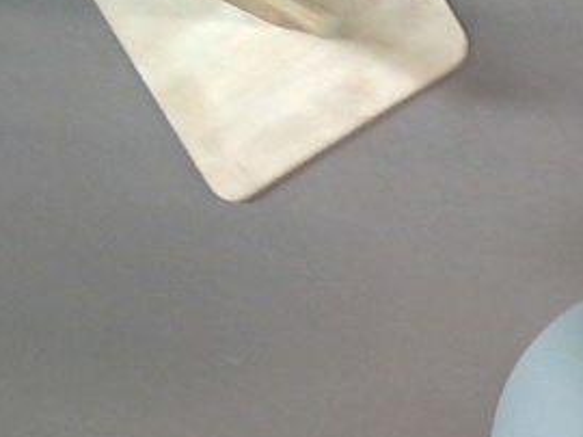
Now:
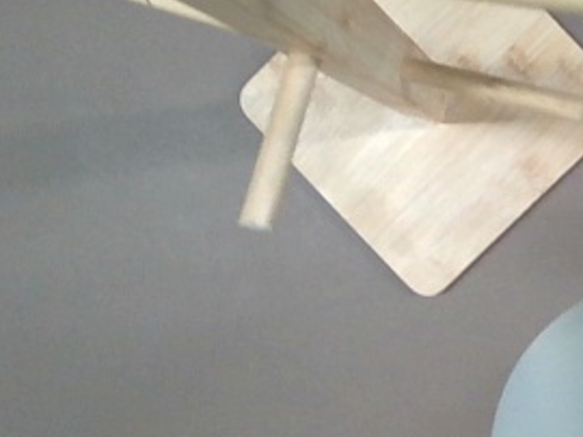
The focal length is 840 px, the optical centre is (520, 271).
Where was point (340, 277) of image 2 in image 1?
[146, 163]
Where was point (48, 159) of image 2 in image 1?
out of view
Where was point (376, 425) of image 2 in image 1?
[156, 321]
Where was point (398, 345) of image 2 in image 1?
[192, 244]
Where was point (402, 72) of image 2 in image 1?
out of view
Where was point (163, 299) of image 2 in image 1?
out of view
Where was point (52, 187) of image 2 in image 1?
out of view
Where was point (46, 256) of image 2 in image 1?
out of view
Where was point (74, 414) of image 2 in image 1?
out of view
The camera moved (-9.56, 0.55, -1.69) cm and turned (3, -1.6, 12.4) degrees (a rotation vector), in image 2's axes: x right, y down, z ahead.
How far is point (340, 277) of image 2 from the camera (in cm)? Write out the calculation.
Match in image 1: (146, 163)
Lens distortion: small
With the camera's turn undone = (146, 163) rotated by (-3, 1.6, -12.4) degrees = (165, 287)
Parallax in x = 165 - 340 = -175 px
Pixels from centre = 165 - 520 = -355 px
Depth = (focal length * move right - pixels from centre * move ahead) / parallax = (840 * (-9.56) - (-355) * (-1.69)) / (-175) = (-8030.4 - 599.95) / (-175) = -8630.35 / (-175) = 49.3 cm
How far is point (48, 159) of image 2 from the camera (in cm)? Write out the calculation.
Match in image 1: out of view, so can't triangulate
Depth by eye ~ 49.3 cm
